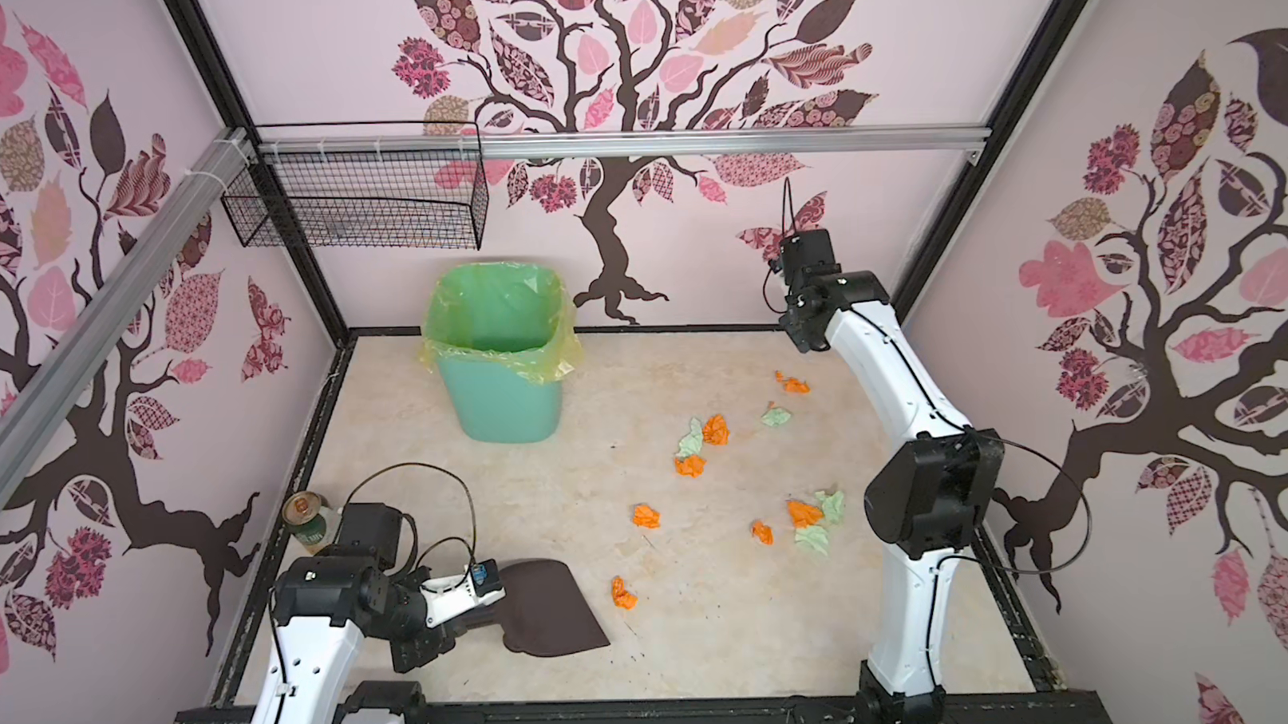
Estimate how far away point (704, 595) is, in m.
0.88
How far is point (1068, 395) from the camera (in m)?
0.82
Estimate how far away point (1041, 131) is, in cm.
90.2
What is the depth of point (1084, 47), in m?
0.80
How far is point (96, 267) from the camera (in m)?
0.66
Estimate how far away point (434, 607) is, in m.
0.66
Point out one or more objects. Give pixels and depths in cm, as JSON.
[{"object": "black wire basket", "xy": [437, 199], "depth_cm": 81.9}, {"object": "green trash bin", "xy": [500, 334], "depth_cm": 102.9}]
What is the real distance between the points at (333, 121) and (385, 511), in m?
0.64
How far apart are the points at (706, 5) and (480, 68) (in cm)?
33.7
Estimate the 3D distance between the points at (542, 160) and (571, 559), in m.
0.67
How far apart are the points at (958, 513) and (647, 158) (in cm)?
71.4
